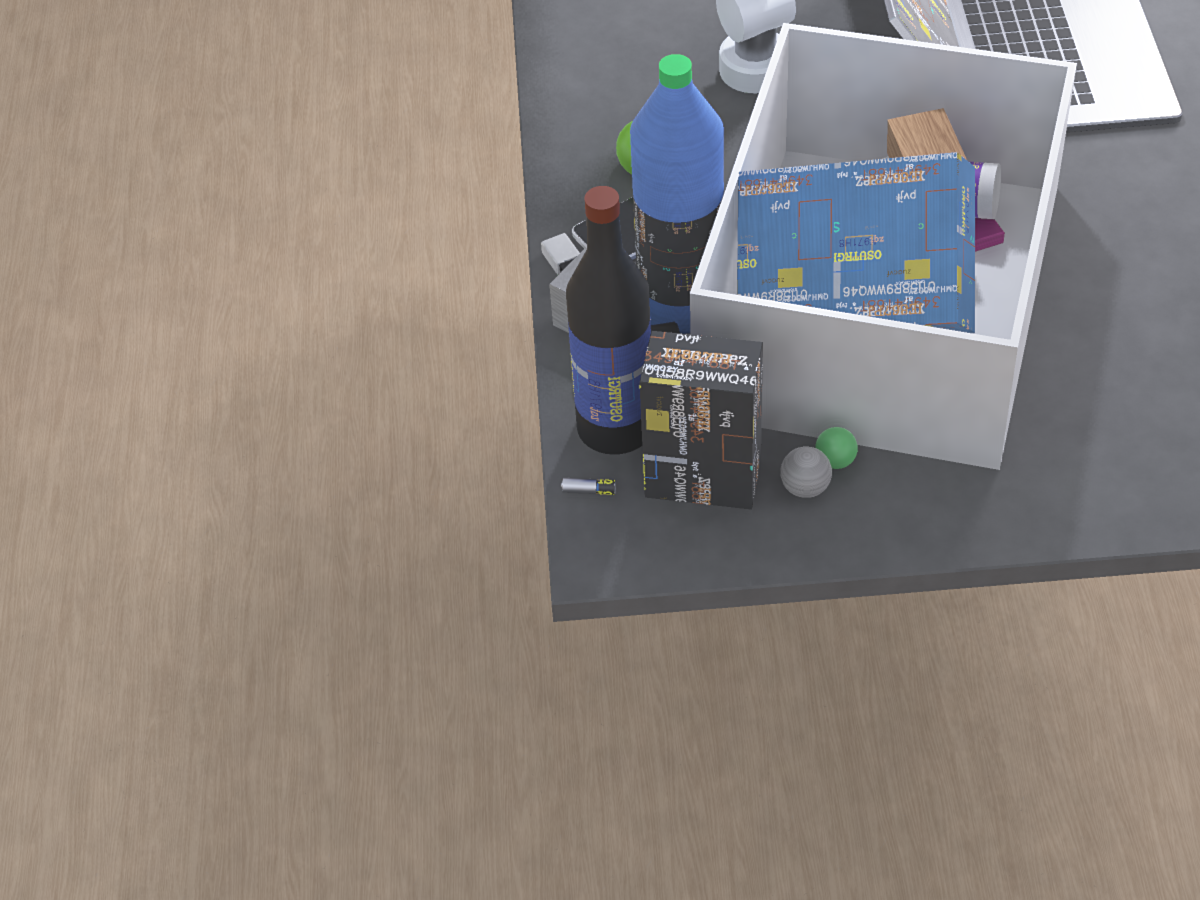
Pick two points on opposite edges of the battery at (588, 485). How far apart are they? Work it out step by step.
Physical size ~ 5.1 cm
Edge pixels: (561, 484), (615, 487)
Size in pixels = sqrt((615 - 561)**2 + (487 - 484)**2) = 54 px
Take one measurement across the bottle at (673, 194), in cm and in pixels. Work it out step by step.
Physical size ~ 8.6 cm
Edge pixels: (633, 194), (723, 194)
Size in pixels = 723 - 633 = 90 px
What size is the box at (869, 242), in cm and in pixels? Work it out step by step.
Physical size ~ 22.5 cm
Edge pixels: (737, 242), (974, 242)
Size in pixels = 974 - 737 = 237 px
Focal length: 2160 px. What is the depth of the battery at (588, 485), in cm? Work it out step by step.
Distance from the camera = focal length * physical size / size in pixels = 2160 * 5.1 / 54 = 204.0 cm
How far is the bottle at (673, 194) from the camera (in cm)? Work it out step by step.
Distance from the camera = focal length * physical size / size in pixels = 2160 * 8.6 / 90 = 206.4 cm
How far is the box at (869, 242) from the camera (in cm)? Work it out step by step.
Distance from the camera = focal length * physical size / size in pixels = 2160 * 22.5 / 237 = 205.1 cm
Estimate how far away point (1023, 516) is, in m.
2.011
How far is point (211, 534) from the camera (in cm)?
308.5
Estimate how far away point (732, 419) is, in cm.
193.7
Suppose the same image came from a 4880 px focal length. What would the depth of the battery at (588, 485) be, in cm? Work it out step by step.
Distance from the camera = focal length * physical size / size in pixels = 4880 * 5.1 / 54 = 460.9 cm
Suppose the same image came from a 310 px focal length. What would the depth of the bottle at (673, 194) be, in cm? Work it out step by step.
Distance from the camera = focal length * physical size / size in pixels = 310 * 8.6 / 90 = 29.6 cm
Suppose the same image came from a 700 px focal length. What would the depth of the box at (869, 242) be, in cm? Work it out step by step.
Distance from the camera = focal length * physical size / size in pixels = 700 * 22.5 / 237 = 66.5 cm
